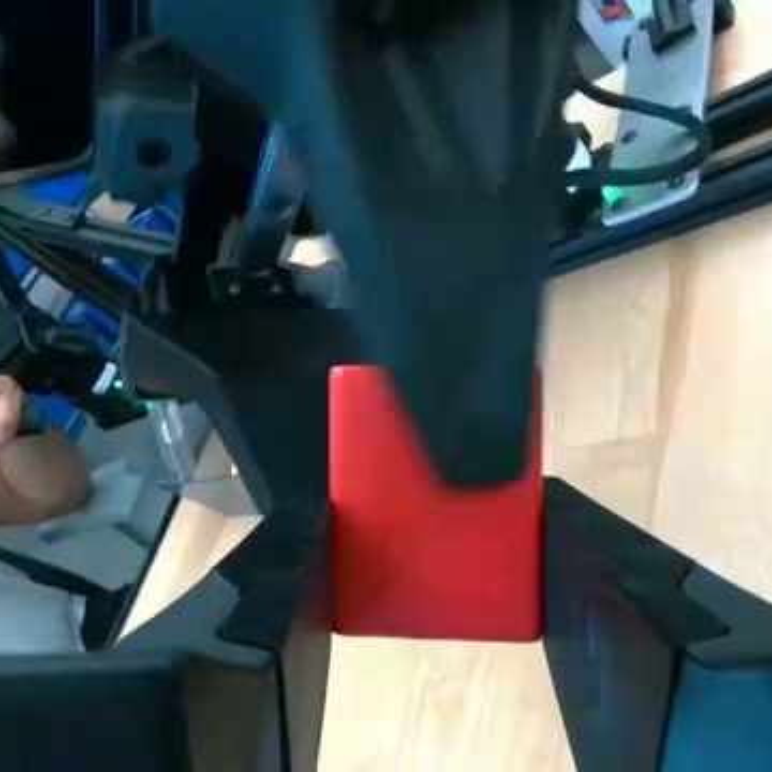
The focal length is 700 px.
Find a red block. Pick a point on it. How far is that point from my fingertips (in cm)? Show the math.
Where the fingertips would meet: pixel (429, 509), depth ≈ 10.9 cm
Red block: pixel (434, 543), depth ≈ 9.3 cm
Ahead = object depth - fingertip depth = 9.3 - 10.9 = -1.6 cm
Right of the fingertips ≈ -0.1 cm
Down from the fingertips ≈ 0.2 cm
Distance = sqrt(ahead^2 + right^2 + down^2) = sqrt((-1.6)^2 + (-0.1)^2 + 0.2^2) = 1.6 cm
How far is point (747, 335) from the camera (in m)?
0.297
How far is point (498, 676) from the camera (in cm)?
29.0
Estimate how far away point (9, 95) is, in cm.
12.8
